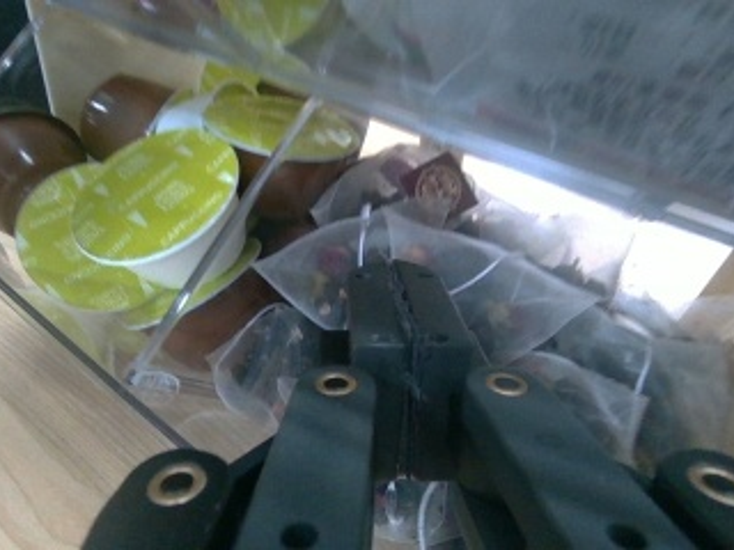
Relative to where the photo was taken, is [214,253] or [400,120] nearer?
[400,120]

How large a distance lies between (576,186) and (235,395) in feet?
0.36

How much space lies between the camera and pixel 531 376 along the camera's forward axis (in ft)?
0.24

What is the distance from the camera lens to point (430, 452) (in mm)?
81

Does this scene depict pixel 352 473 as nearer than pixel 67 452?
Yes

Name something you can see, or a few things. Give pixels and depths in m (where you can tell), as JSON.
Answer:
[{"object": "capsules", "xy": [147, 200], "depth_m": 0.143}, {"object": "mesh tea bag", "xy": [498, 299]}]

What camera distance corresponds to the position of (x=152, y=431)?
19.3cm

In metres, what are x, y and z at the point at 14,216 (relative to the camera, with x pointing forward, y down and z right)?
(0.172, -0.021, -0.126)

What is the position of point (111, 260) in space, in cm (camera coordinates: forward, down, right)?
(13.2, -0.4, -7.0)

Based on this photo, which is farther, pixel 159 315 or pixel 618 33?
pixel 159 315

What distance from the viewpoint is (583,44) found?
0.07 m

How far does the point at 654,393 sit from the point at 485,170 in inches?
3.21

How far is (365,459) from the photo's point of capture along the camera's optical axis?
0.184 feet

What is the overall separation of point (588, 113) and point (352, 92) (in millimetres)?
57

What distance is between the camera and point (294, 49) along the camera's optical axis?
0.401 feet

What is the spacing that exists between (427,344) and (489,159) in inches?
1.62

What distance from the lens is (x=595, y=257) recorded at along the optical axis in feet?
0.48

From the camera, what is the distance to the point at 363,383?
2.77 inches
